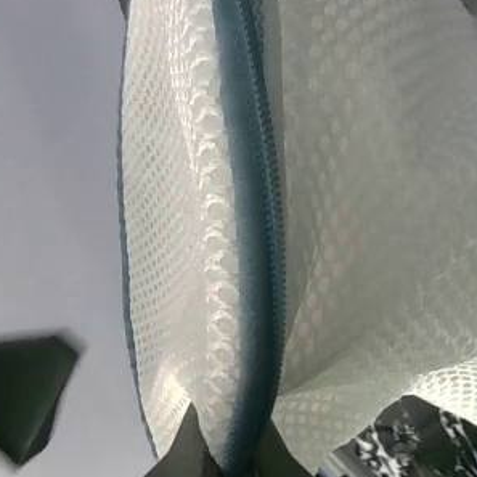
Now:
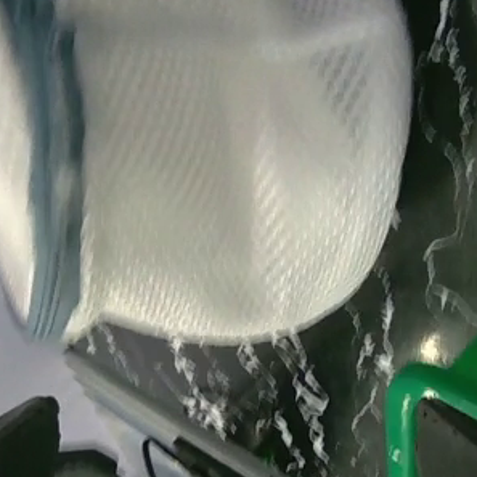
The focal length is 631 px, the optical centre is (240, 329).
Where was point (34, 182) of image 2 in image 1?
moved
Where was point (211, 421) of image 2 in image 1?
[386, 472]
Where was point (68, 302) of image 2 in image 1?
moved
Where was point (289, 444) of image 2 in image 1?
out of view
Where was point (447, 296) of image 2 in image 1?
out of view
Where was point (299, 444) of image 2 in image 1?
out of view
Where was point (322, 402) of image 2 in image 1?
out of view
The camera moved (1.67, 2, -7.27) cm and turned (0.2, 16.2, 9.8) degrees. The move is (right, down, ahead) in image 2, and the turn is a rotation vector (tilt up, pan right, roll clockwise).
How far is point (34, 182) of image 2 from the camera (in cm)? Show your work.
Same point in image 1: it moved, so can't triangulate
Estimated depth ≈ 15.0 cm
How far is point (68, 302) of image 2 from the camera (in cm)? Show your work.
Same point in image 1: it moved, so can't triangulate
Estimated depth ≈ 16.9 cm
